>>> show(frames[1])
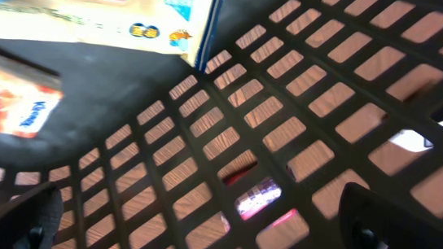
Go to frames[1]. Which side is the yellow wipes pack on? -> Left.
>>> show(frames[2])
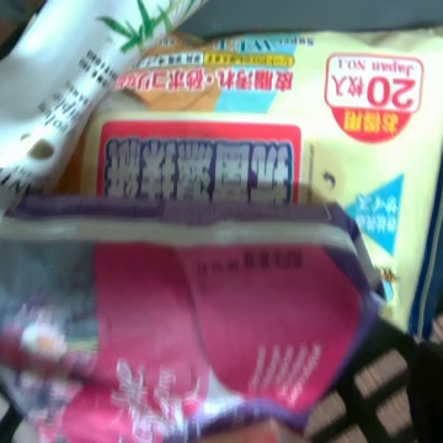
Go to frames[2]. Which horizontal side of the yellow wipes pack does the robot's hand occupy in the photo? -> Left.
